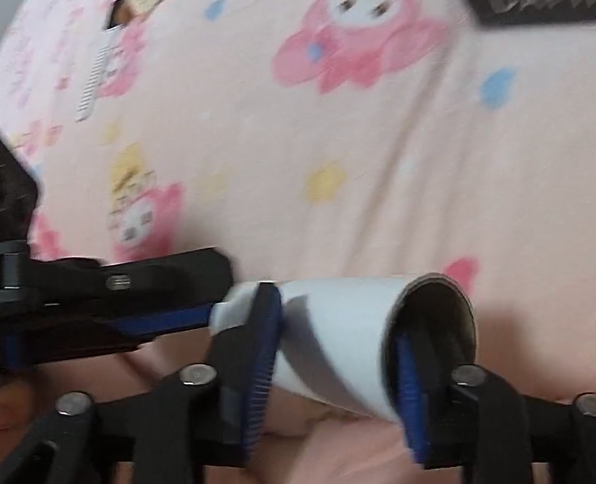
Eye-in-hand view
How far is pixel x=491, y=50 away from pixel x=110, y=334 in centimeters? Digits only. 18.6
How far away from the viewer does pixel x=188, y=111 sit in centimeters? Digits only. 21.3
Between pixel x=491, y=50 and pixel x=575, y=342, what's closest to the camera? pixel x=575, y=342
Q: distance between pixel x=541, y=308 and pixel x=188, y=111 in centimeters? Digits only. 19.0
Tell me the distance from the camera to pixel x=541, y=308. (Unit: centimeters) Digits only. 11.7
What distance is pixel x=235, y=199 from the camera at in centimeters? Digits only. 18.8
